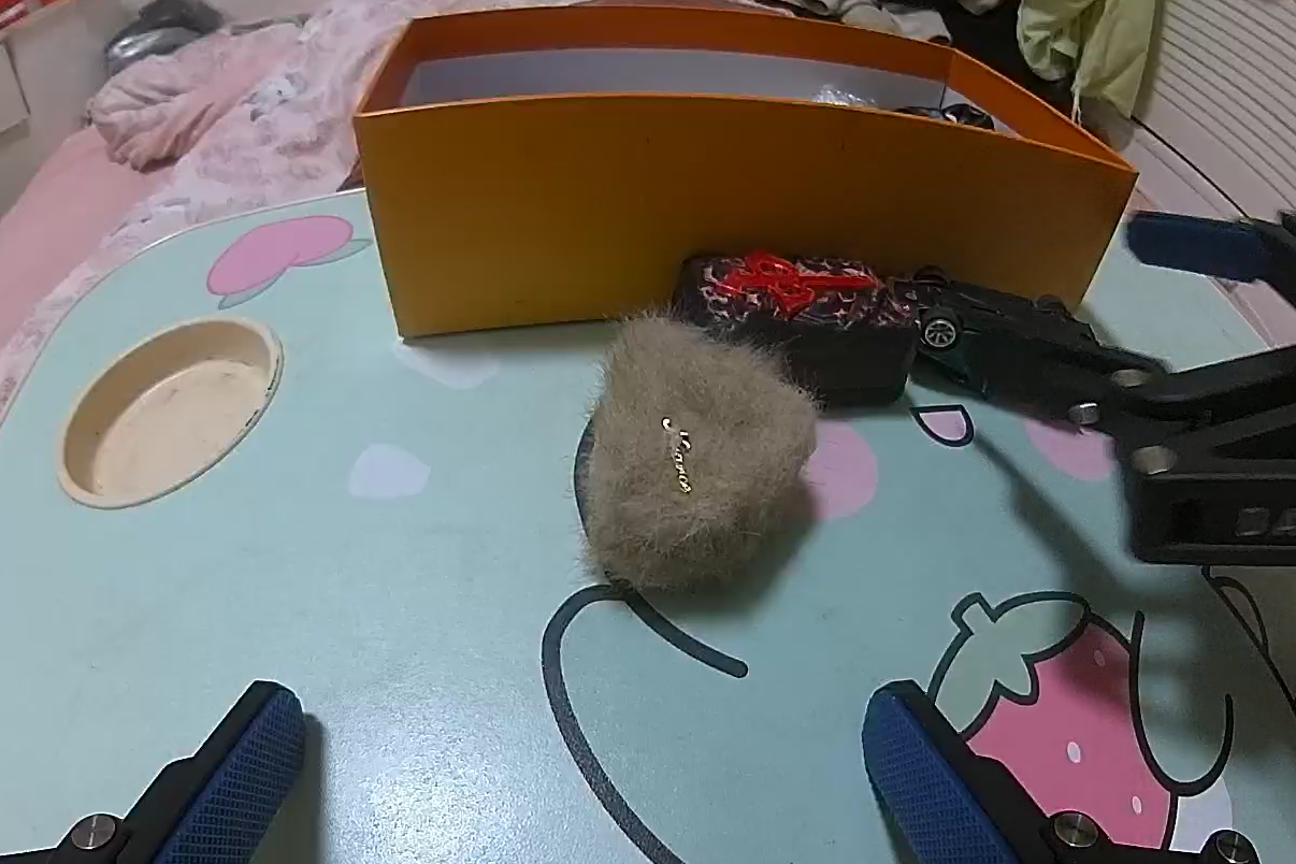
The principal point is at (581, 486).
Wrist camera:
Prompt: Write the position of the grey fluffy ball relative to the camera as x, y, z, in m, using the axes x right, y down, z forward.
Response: (0.012, 0.006, 0.107)

